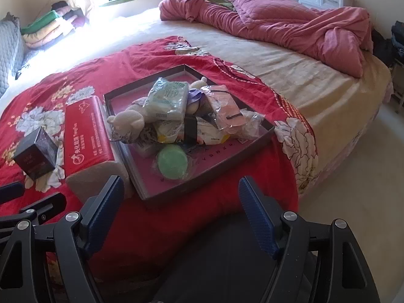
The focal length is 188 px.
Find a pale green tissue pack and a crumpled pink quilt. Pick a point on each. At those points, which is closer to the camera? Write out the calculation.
Pale green tissue pack: at (169, 99), depth ≈ 25.9 cm
Crumpled pink quilt: at (278, 20), depth ≈ 61.5 cm
Comparison: 25.9 < 61.5
Closer: pale green tissue pack
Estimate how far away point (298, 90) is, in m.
0.386
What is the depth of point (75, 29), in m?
1.586
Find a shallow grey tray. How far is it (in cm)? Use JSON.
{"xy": [150, 186], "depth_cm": 25.5}
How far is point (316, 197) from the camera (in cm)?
61.0
